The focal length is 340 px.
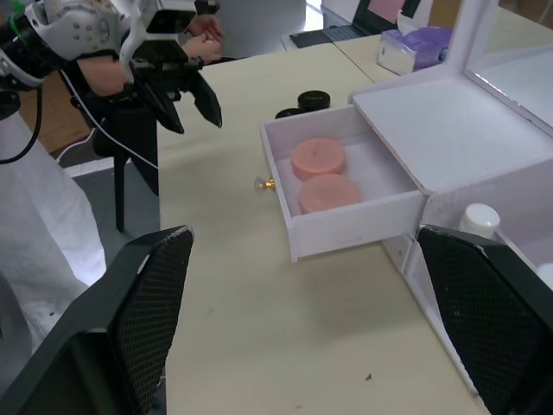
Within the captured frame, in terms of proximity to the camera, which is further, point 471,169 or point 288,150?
point 288,150

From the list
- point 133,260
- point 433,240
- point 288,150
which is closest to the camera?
point 133,260

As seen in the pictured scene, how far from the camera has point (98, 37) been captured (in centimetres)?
35.8

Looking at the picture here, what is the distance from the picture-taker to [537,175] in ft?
0.861

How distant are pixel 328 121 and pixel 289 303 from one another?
0.190 metres

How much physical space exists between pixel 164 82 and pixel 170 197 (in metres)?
0.142

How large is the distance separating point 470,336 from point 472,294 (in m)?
0.010

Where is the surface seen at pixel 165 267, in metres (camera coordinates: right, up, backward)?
(-0.026, -0.015, -0.079)

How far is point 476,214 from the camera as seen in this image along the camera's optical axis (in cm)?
23.8

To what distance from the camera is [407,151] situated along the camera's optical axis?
0.283 m

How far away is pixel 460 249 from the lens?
0.080 m

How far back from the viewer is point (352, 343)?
0.294m

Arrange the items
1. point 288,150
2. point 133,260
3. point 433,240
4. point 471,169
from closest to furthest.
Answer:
point 133,260 < point 433,240 < point 471,169 < point 288,150

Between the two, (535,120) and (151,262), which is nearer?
(151,262)

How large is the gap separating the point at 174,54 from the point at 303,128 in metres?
0.153

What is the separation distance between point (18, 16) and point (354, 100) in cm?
34.6

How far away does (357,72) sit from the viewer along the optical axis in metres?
0.643

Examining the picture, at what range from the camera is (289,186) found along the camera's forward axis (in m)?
0.338

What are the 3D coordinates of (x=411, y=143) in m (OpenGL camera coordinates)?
(0.114, 0.051, -0.290)

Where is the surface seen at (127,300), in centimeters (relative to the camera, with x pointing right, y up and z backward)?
(-2.7, -1.7, -6.1)

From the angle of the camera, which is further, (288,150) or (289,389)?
(288,150)

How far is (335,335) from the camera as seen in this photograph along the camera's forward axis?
0.982ft

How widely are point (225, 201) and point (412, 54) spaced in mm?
419
